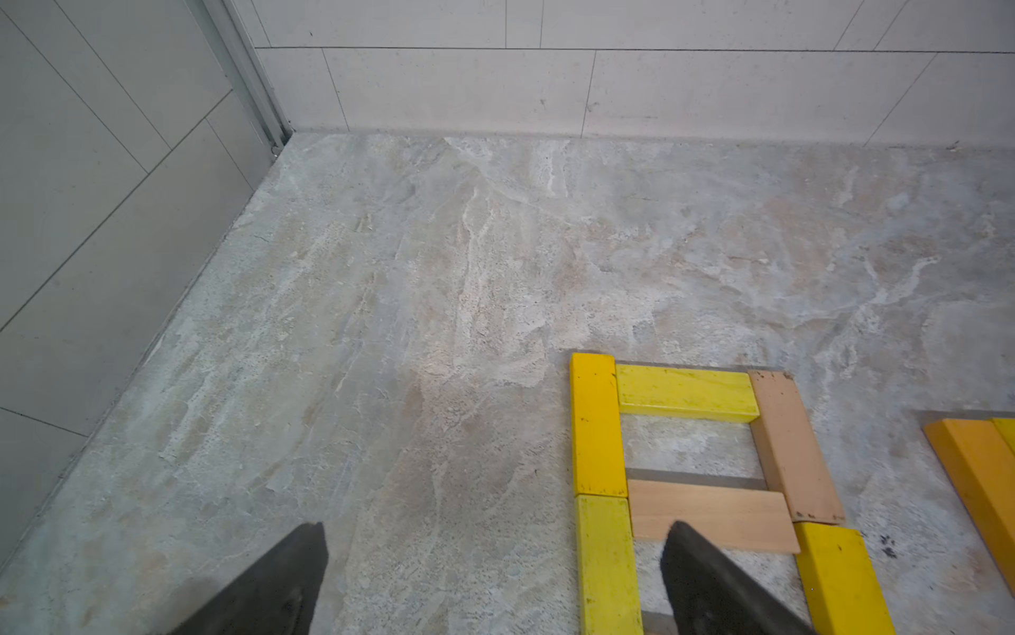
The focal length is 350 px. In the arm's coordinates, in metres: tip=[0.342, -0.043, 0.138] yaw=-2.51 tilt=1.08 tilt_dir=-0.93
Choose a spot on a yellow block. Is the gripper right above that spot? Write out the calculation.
Yellow block: at (847, 607)
Where the gripper would land: (497, 565)
Offset right in the picture: about 0.177 m
Offset up in the picture: about -0.018 m
Picture right, in the arm's axes = (cos(yaw), sin(yaw)) = (cos(-2.51), sin(-2.51)) = (-0.807, -0.590)
Picture up, in the arm's axes = (-sin(yaw), cos(yaw)) = (0.590, -0.807)
Move = offset right * picture right + offset up * picture up = 0.177 * (-0.807, -0.590) + (-0.018) * (0.590, -0.807) = (-0.153, -0.090) m
Target = tip + move = (0.342, -0.043) + (-0.153, -0.090) = (0.189, -0.133) m
Distance to move = sqrt((-0.153)^2 + (-0.090)^2) = 0.178 m
Lined up (within 0.02 m)? 0.178 >= 0.02, so no
